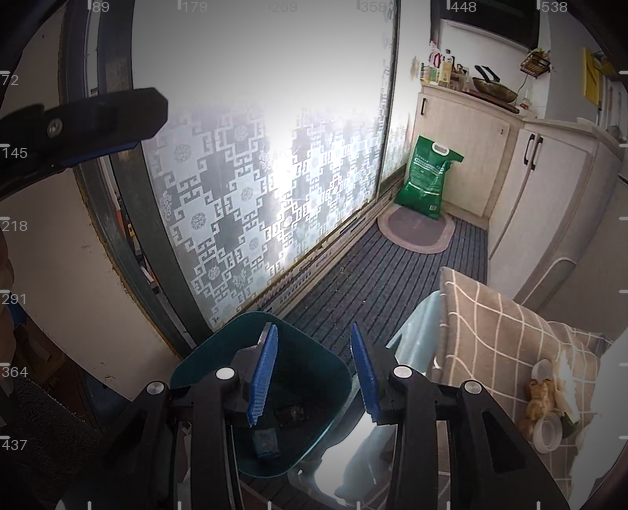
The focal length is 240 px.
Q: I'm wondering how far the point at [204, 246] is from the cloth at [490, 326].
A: 42.6 cm
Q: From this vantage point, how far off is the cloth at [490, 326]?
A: 17.9 cm
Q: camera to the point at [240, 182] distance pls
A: 39.6 cm
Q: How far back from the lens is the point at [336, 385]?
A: 36.1 cm
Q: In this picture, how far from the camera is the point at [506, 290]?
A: 55.2 cm
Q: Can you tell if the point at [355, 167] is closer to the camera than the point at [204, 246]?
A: nope
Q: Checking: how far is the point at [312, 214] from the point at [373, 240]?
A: 45.2 cm
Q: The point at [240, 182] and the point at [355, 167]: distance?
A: 48.8 cm
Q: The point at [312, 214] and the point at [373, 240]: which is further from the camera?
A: the point at [373, 240]
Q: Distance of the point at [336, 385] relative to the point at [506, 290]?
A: 58.8 cm
